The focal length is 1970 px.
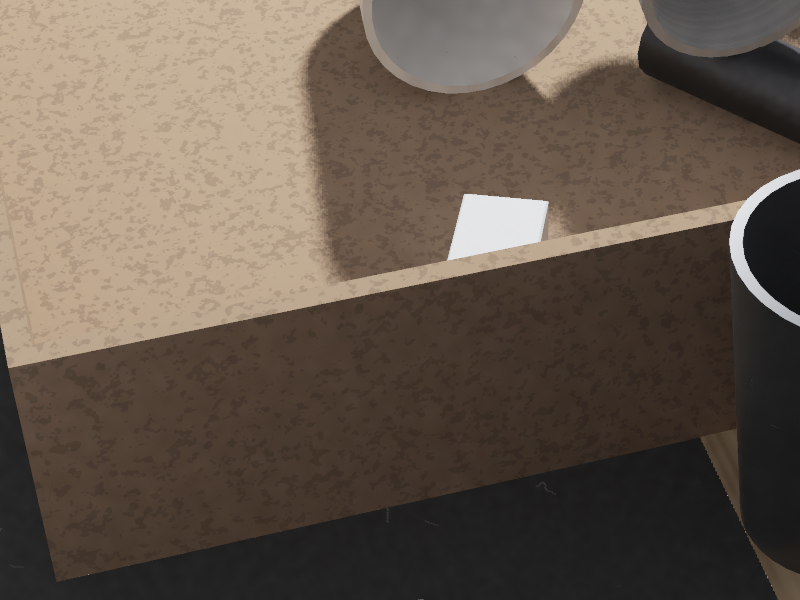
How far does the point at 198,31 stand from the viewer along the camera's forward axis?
678 millimetres

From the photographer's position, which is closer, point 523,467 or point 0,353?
point 523,467

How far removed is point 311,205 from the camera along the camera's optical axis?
1.986ft

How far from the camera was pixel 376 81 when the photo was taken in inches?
25.70

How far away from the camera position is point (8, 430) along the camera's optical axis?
541mm

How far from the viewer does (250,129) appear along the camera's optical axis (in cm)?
63.5

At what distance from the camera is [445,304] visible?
474 mm

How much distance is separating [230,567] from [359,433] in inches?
1.90

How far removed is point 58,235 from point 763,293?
0.244m

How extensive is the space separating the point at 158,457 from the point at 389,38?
20.9 cm

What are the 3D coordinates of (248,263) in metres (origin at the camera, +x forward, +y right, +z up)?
(0.586, -0.045, 0.011)

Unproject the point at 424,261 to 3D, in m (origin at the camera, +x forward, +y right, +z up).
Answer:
(0.584, 0.007, 0.011)

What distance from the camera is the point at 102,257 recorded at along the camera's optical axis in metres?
0.590

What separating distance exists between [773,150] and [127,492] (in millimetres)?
246

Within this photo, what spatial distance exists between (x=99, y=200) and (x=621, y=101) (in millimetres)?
171

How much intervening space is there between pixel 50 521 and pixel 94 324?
9.5cm

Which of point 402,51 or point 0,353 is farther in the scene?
point 402,51

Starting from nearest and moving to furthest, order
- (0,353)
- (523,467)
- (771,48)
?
(523,467), (0,353), (771,48)

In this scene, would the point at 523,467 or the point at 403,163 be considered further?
the point at 403,163

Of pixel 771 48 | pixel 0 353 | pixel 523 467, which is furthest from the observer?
pixel 771 48

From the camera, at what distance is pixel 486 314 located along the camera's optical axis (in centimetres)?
48.0

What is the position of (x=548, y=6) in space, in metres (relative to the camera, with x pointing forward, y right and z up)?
(0.646, 0.049, 0.096)

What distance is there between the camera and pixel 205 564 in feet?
1.650
